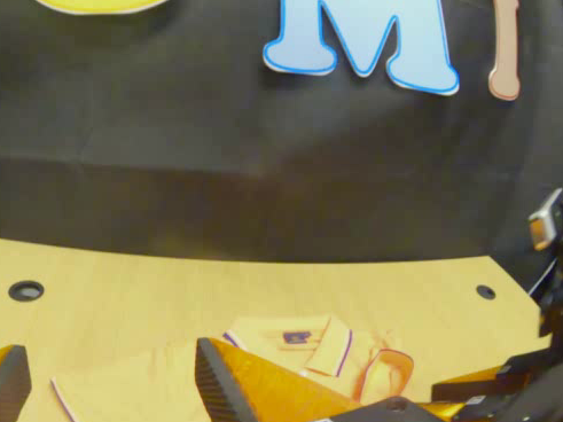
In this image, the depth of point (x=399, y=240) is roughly 0.77 m.
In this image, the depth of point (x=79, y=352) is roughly 0.37 m.
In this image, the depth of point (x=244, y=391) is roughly 0.11 m.
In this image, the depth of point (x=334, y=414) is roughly 0.09 m.
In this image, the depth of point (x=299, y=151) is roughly 0.64 m.
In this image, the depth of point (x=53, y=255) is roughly 0.53 m.
